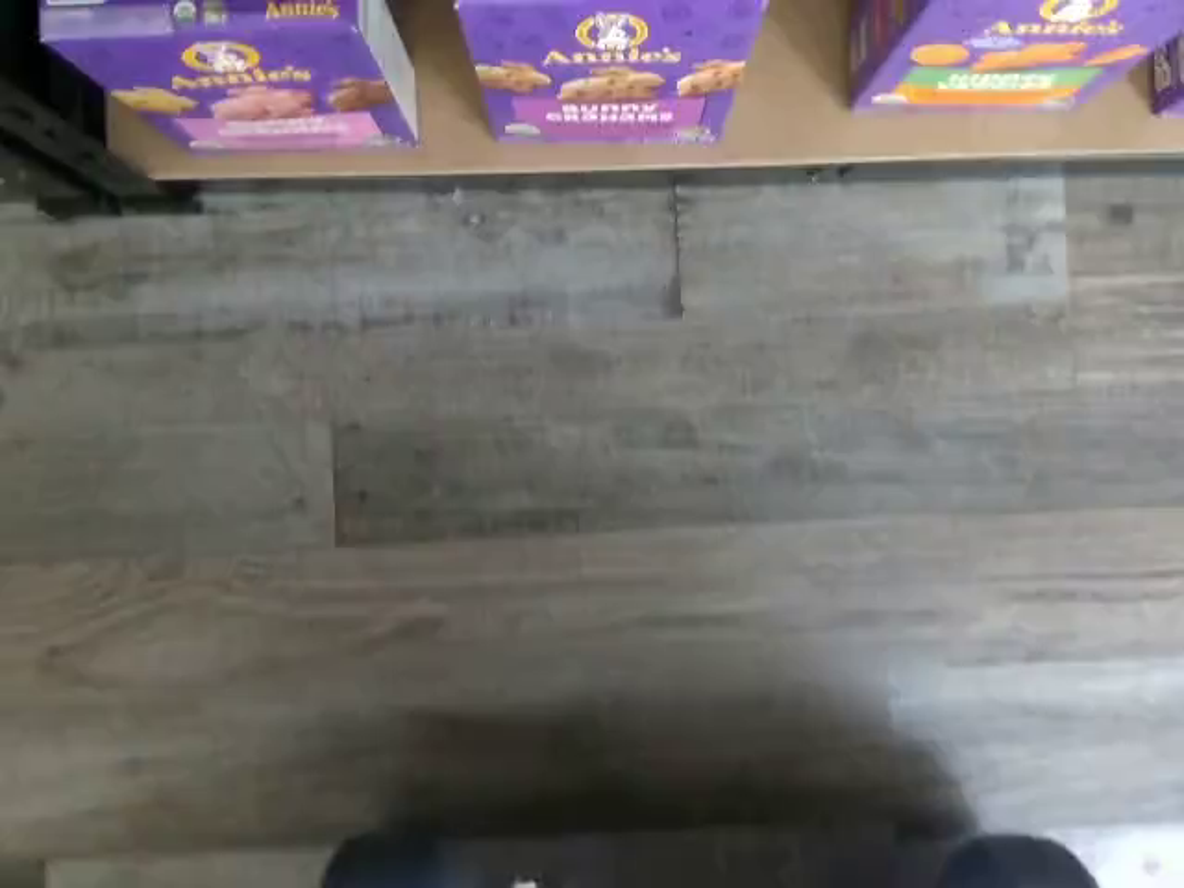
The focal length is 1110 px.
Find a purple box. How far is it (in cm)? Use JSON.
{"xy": [568, 73], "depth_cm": 57.0}
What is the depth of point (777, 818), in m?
0.744
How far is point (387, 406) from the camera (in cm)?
75.4
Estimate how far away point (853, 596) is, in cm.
75.1
